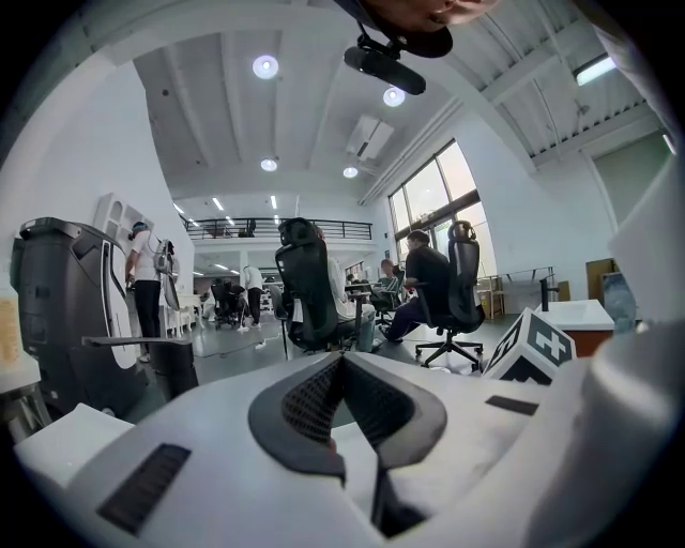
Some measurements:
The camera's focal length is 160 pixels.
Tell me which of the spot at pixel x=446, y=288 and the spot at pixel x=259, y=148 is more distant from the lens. the spot at pixel x=259, y=148
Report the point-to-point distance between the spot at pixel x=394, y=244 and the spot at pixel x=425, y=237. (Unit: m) 4.83 m
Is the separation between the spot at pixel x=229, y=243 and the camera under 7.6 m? yes
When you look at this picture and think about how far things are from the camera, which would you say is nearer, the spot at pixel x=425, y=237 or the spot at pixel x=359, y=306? the spot at pixel x=359, y=306
